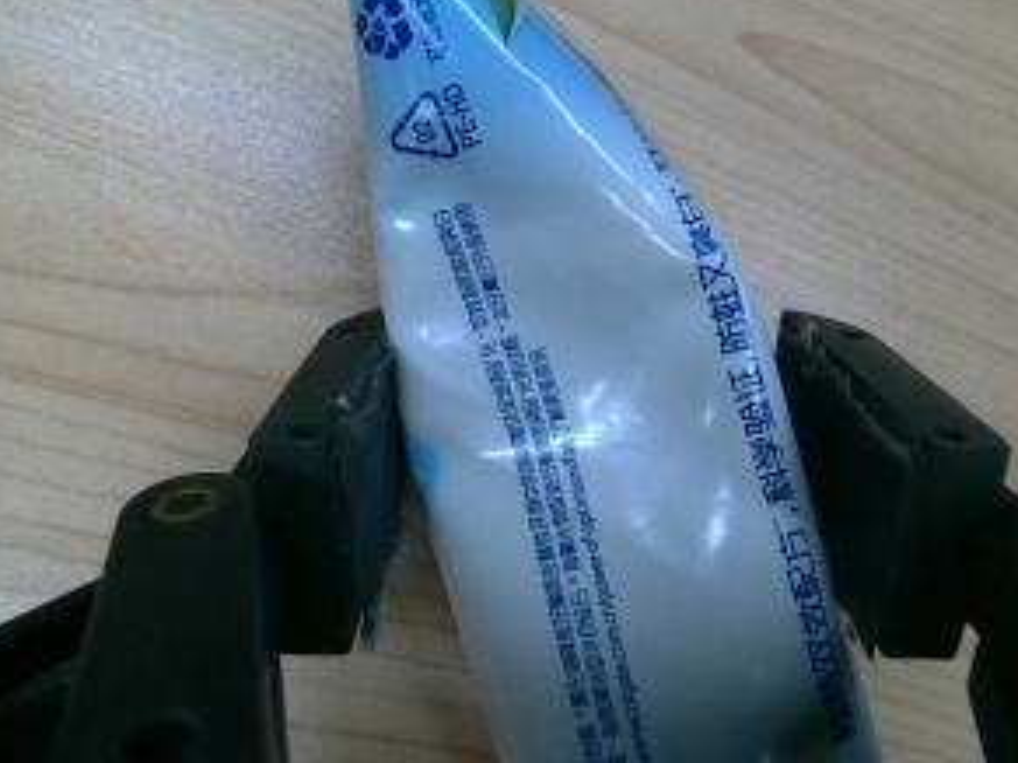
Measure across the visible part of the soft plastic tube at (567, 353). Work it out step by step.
Actual size ≈ 3.4 cm
Opposite edges: (399, 398), (754, 304)
Size in the image = √((754 − 399)² + (398 − 304)²) = 367 px
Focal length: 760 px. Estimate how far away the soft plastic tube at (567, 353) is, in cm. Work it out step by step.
Depth = focal length × actual size ÷ size in the image = 760 × 3.4 ÷ 367 = 7.0 cm
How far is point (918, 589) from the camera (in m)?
0.07
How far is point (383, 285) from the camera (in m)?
0.07
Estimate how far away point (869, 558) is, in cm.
7.5
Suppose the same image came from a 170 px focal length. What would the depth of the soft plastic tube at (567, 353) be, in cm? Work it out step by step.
Depth = focal length × actual size ÷ size in the image = 170 × 3.4 ÷ 367 = 1.6 cm
